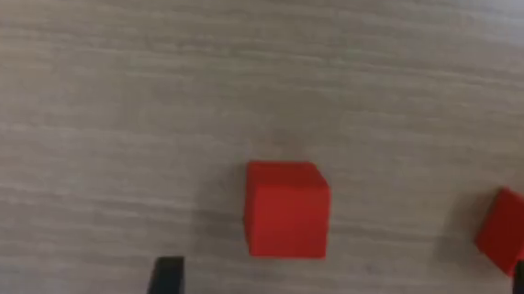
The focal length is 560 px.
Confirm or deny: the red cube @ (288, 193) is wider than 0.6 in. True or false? True.
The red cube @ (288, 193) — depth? Looks like 18.5 cm.
